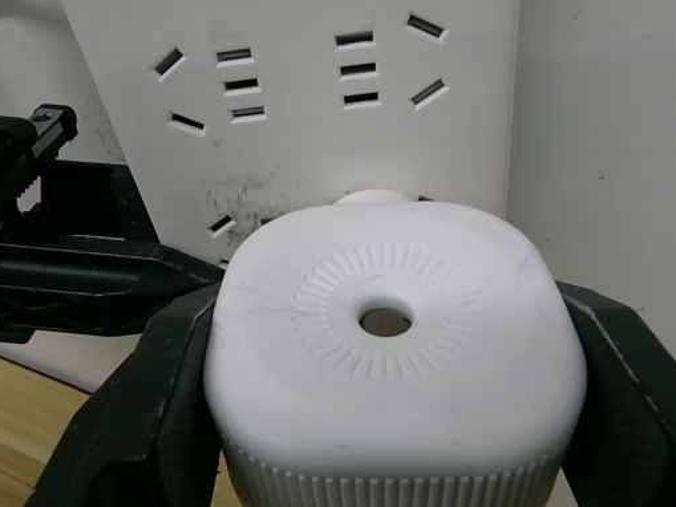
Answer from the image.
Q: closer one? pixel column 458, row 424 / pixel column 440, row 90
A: Pixel column 458, row 424
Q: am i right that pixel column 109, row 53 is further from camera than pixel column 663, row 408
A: Yes
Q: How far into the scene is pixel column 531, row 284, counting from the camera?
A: Approximately 8.1 centimetres
